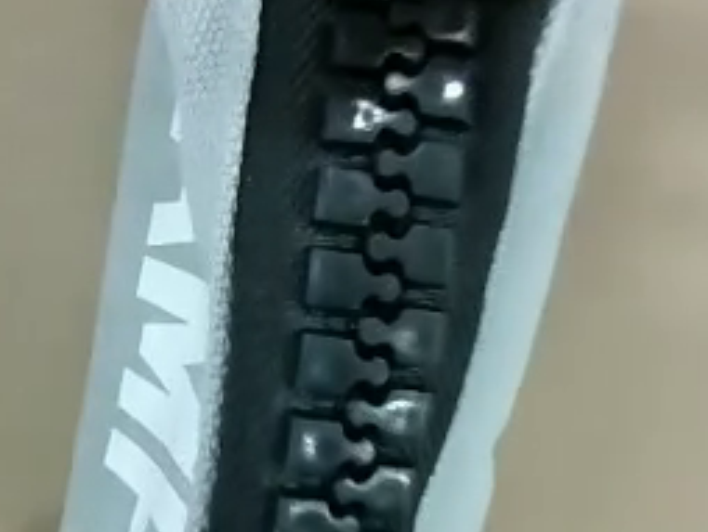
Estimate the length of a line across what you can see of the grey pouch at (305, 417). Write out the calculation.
Actual size ≈ 7.7 cm
Opposite edges: (87, 388), (491, 442)
Size in the image = sqrt((491 - 87)^2 + (442 - 388)^2) = 408 px
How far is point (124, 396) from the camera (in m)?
0.177
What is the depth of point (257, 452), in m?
0.099
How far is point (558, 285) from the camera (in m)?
0.180
